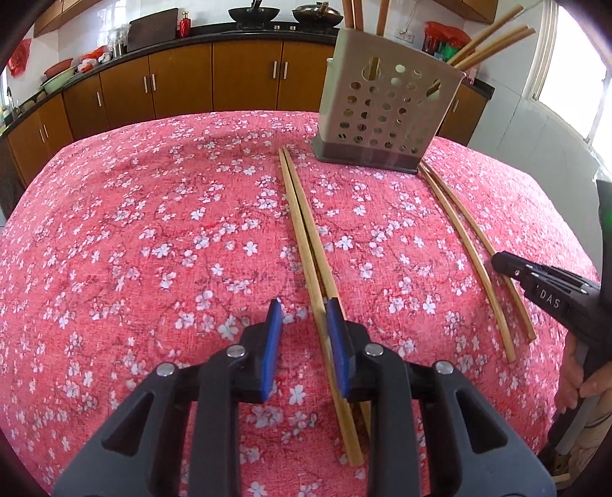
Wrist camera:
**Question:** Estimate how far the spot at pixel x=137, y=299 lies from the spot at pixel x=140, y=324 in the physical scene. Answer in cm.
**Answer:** Straight line: 1.7 centimetres.

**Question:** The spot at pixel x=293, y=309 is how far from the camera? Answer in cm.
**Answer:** It's 12.8 centimetres away.

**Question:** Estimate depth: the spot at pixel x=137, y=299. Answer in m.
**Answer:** That's 0.113 metres.

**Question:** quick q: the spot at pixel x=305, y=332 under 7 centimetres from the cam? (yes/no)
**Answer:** No

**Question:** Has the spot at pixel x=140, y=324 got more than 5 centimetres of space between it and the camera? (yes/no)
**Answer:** Yes

